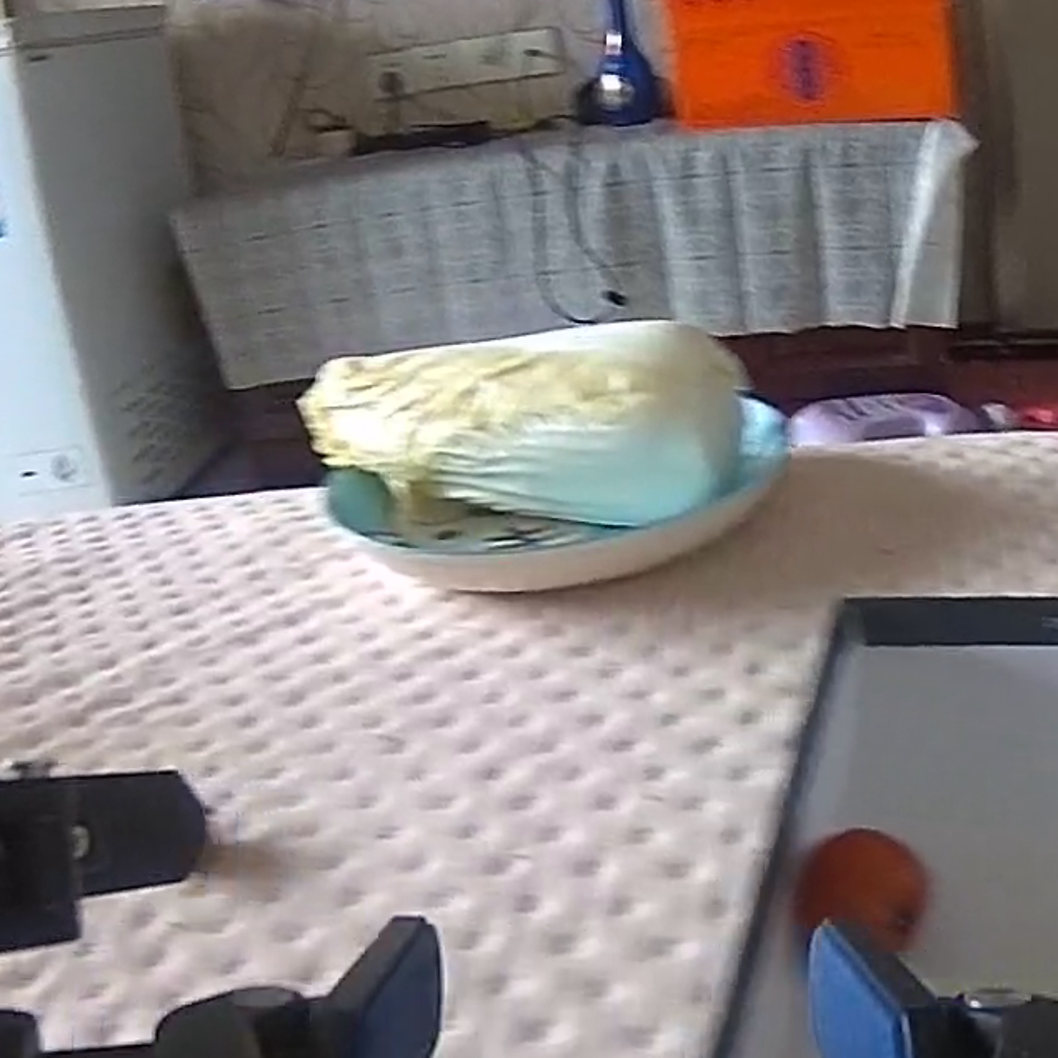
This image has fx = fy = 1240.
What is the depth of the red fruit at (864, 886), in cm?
28.4
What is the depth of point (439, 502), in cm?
54.1
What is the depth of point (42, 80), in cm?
155.0
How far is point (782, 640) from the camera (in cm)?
42.5
